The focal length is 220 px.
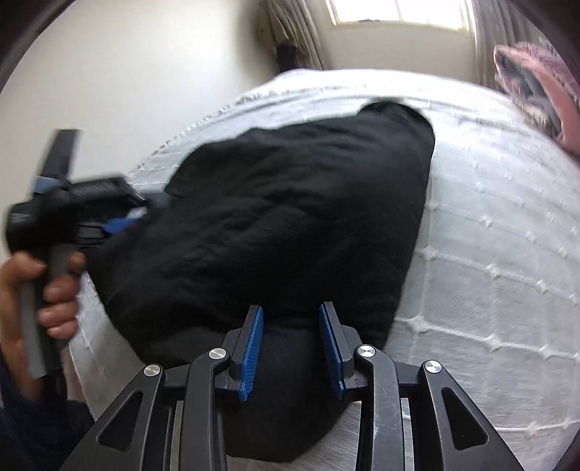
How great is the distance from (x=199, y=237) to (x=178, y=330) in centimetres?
6.7

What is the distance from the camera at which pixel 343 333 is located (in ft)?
0.307

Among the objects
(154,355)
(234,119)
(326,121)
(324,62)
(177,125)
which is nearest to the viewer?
(154,355)

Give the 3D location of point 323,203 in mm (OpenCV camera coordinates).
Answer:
(21, -30, 138)

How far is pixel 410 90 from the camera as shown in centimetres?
51.9

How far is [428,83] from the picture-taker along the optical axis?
58.2 centimetres

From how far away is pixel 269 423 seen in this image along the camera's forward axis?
0.096 meters

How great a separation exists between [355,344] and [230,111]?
0.866m

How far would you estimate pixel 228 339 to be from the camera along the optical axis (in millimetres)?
93

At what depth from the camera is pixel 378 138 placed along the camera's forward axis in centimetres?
17.6

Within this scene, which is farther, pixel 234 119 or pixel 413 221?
pixel 234 119

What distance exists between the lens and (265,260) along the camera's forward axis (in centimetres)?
13.6

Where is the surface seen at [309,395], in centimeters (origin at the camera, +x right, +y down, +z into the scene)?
(1.0, 7.8, 10.3)

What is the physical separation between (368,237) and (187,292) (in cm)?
12.1

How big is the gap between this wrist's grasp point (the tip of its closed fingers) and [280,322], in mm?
11

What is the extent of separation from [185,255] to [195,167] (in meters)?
0.121

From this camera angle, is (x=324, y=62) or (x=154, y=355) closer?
(x=154, y=355)

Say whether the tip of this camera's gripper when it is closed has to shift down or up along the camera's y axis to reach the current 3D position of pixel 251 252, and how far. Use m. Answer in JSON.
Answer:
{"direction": "up", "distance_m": 0.036}

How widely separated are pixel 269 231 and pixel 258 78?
2.220 metres

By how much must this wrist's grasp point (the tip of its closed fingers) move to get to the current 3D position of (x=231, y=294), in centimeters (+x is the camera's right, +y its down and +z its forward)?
(-3.8, -0.9, 0.6)

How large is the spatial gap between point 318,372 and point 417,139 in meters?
0.258

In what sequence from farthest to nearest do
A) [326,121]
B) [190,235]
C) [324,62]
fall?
1. [324,62]
2. [326,121]
3. [190,235]

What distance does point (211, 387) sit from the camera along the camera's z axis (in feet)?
0.196

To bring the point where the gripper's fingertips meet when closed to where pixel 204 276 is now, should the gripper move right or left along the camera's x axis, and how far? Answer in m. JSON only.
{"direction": "left", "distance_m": 0.056}

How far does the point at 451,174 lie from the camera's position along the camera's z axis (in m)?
0.245

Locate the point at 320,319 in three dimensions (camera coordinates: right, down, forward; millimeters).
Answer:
(16, 38, 121)

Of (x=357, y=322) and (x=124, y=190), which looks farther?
(x=124, y=190)
